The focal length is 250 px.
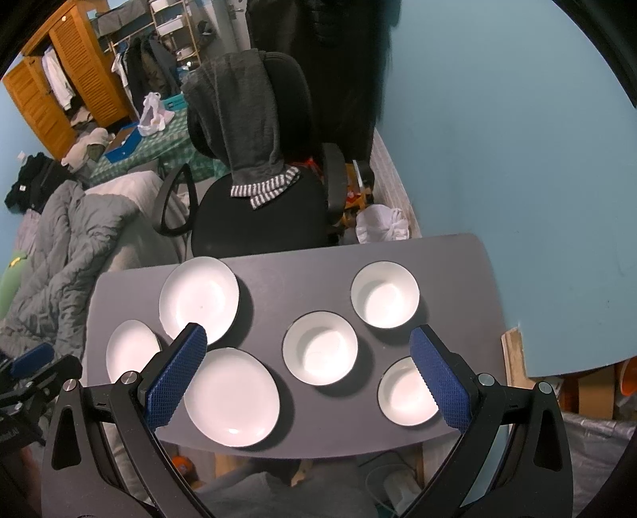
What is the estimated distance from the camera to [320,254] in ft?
1.475

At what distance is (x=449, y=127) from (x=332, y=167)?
32.6 cm

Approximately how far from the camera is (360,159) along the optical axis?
1185 mm

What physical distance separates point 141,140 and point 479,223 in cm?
187.3

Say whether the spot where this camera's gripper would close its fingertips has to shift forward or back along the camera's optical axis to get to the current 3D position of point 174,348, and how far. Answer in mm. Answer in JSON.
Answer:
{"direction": "back", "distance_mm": 47}

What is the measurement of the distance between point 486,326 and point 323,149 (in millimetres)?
615

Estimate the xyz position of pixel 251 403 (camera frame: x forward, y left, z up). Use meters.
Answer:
(0.345, 0.095, -0.236)

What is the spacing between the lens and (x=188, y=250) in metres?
1.269

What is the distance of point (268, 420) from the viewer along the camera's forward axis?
12.74 inches

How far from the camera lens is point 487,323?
0.361m

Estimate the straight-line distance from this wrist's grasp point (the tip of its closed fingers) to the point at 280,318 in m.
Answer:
0.288

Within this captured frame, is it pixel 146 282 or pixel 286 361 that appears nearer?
pixel 286 361

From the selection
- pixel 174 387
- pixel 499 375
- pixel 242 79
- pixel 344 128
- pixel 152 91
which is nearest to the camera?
pixel 174 387

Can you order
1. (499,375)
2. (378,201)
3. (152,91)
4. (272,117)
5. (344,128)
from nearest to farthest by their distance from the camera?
(499,375)
(272,117)
(344,128)
(378,201)
(152,91)

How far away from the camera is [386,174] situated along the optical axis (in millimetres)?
1000

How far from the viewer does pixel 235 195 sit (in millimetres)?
800

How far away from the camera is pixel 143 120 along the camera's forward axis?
3.911 ft

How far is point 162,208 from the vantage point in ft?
2.048

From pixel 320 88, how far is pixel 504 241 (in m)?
0.842

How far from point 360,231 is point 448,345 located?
583 millimetres

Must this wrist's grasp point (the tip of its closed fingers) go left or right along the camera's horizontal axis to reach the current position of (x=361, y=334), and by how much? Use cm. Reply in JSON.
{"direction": "right", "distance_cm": 8.4}

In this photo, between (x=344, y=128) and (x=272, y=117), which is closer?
(x=272, y=117)

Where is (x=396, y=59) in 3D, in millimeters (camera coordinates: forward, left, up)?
(572, -289, 660)

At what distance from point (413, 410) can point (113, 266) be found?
3.544 ft

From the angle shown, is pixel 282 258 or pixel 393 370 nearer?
pixel 393 370

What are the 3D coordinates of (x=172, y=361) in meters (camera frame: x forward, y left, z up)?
(0.075, 0.051, -0.038)

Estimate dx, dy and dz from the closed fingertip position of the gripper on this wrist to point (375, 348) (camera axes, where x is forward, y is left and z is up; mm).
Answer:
(242, -107, -110)
